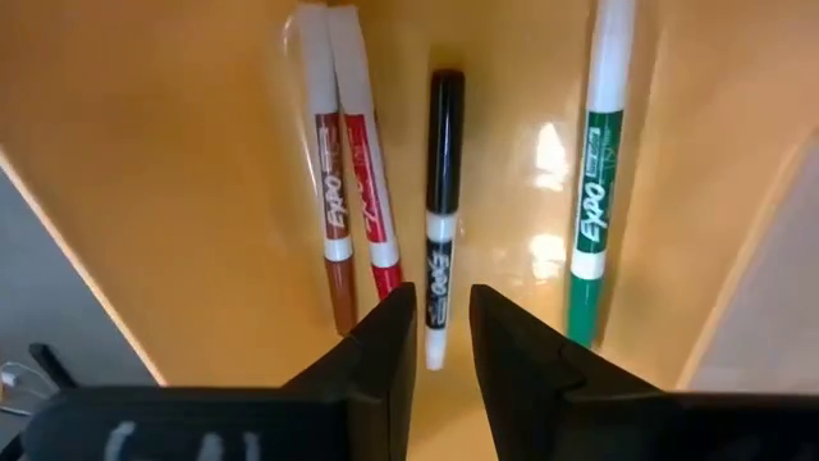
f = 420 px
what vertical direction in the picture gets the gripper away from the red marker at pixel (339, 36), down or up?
Down.
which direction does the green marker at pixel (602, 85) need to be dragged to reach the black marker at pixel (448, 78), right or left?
Left.
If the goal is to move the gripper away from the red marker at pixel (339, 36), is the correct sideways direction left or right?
Right.
